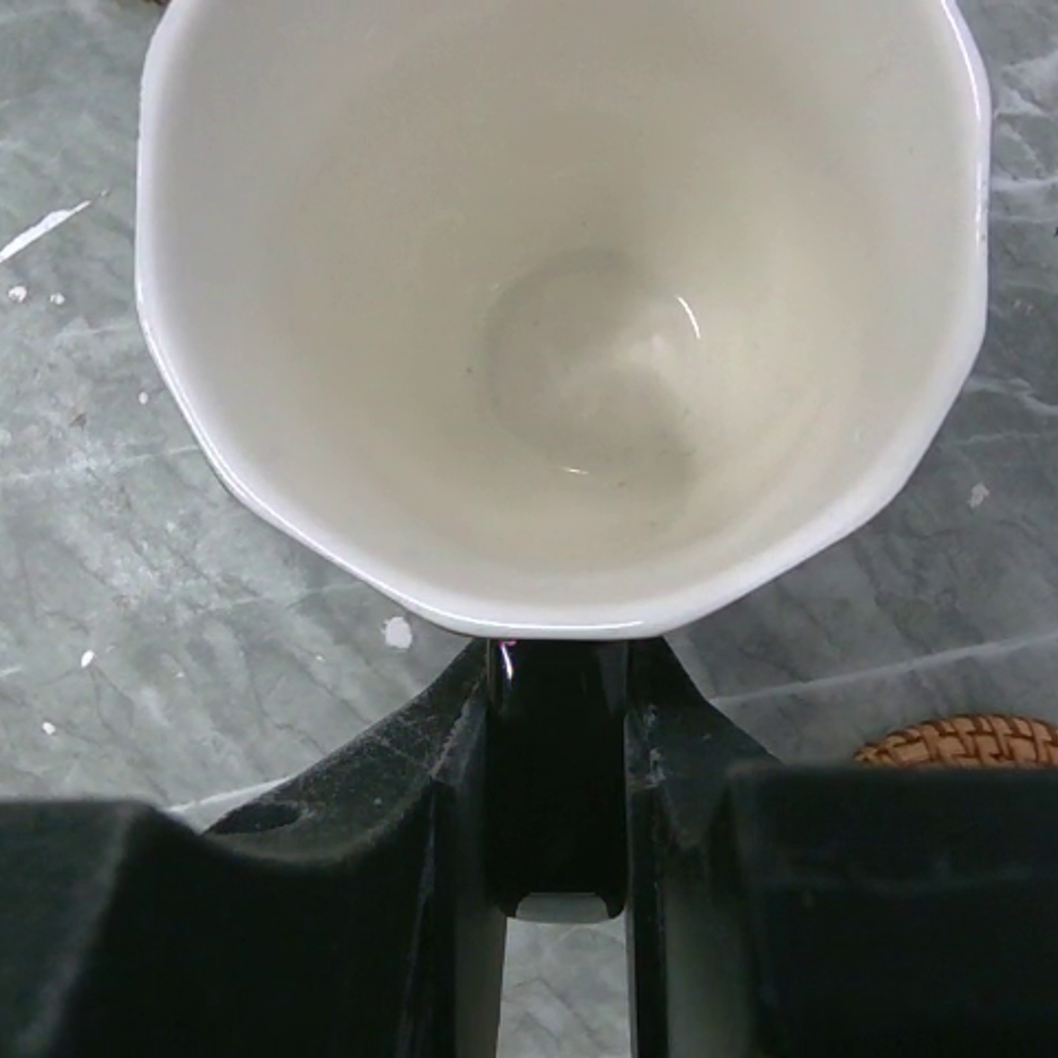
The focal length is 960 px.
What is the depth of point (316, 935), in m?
0.050
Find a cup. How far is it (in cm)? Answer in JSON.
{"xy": [558, 243], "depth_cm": 15.3}
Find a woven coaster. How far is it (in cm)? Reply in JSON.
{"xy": [962, 739], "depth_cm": 20.7}
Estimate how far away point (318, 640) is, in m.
0.209
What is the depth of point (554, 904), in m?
0.122
